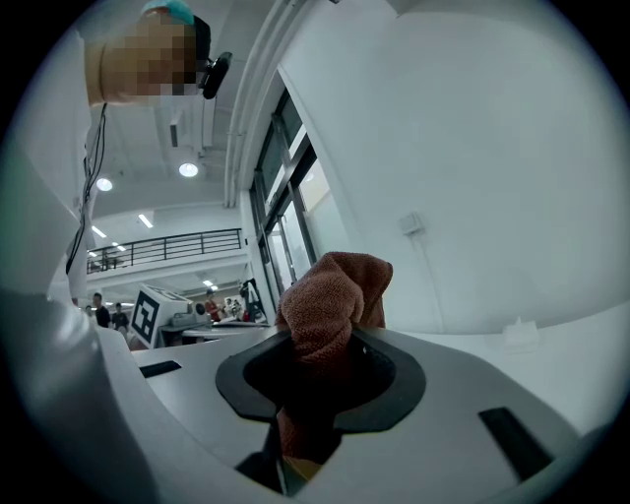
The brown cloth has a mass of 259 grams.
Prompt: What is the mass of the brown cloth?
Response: 259 grams

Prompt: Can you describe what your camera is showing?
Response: A fisheye view of a bright indoor space with a brown cloth in a dark-rimmed opening, white walls, tall windows and a person leaning in at the upper left.

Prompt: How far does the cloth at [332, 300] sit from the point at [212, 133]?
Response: 5.15 m

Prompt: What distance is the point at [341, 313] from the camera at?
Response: 0.08 m

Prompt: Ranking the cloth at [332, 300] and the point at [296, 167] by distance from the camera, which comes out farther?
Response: the point at [296, 167]

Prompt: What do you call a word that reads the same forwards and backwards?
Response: A palindrome

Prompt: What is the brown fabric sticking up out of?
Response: The dark-rimmed opening

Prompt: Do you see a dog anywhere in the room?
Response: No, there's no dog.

